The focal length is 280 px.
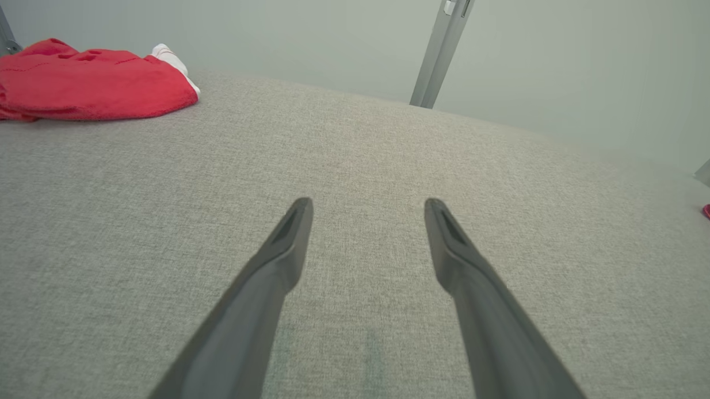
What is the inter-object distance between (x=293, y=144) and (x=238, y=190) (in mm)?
76

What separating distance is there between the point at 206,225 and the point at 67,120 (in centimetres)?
18.5

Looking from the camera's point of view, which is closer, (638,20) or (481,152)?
(481,152)

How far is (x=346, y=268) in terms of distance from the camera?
0.179 metres

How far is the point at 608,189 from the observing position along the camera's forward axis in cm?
31.9

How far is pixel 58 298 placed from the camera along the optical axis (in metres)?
0.138

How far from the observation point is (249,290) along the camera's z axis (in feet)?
0.228

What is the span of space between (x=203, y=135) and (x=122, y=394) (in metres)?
0.195

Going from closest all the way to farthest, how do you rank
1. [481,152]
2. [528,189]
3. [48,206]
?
[48,206]
[528,189]
[481,152]

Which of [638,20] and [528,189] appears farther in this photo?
[638,20]

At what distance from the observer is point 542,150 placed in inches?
14.60

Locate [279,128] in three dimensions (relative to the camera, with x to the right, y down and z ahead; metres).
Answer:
(-0.075, -0.071, 0.278)

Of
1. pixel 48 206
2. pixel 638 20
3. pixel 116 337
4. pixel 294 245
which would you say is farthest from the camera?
pixel 638 20

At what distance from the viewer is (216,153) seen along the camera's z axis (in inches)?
9.25

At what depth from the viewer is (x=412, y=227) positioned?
0.213m

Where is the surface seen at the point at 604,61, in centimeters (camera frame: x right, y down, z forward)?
(62.2, -34.4, 65.4)

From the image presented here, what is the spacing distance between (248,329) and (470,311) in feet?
0.171

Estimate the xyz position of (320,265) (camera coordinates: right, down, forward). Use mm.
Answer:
(-21, 42, 178)

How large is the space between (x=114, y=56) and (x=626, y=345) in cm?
49.7

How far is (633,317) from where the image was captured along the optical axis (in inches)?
7.52

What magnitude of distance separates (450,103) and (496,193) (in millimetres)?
556

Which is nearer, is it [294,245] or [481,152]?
[294,245]

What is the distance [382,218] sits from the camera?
213 mm
